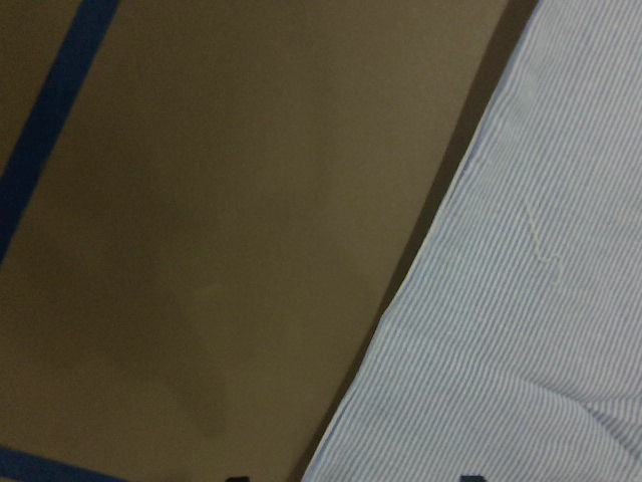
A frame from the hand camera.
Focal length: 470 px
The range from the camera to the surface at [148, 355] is 15.7 centimetres.
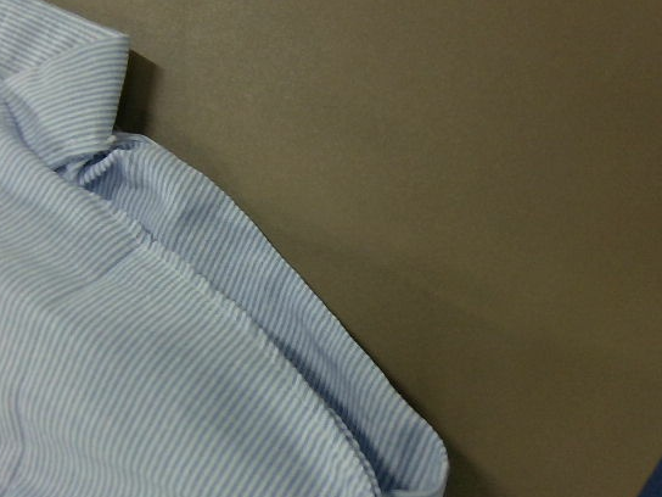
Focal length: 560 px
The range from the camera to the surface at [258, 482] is 16.6 centimetres.
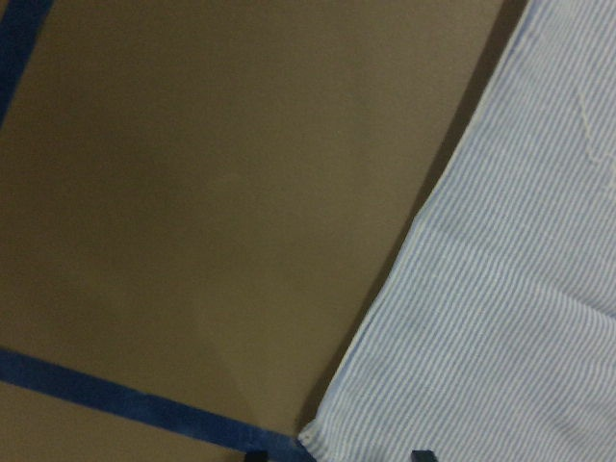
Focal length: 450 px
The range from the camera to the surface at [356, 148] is 14.4 centimetres.
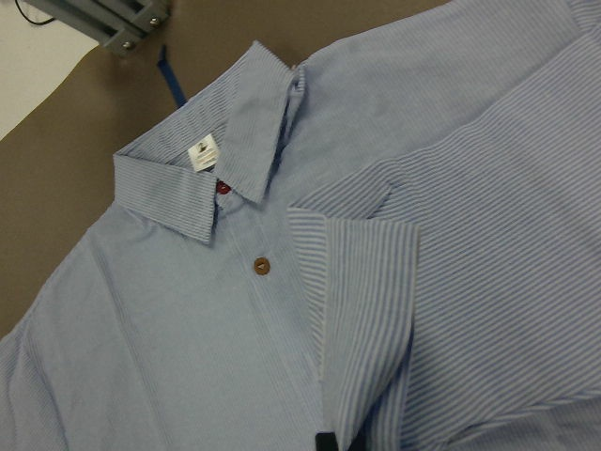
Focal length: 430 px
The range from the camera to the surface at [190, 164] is 36.2 centimetres.
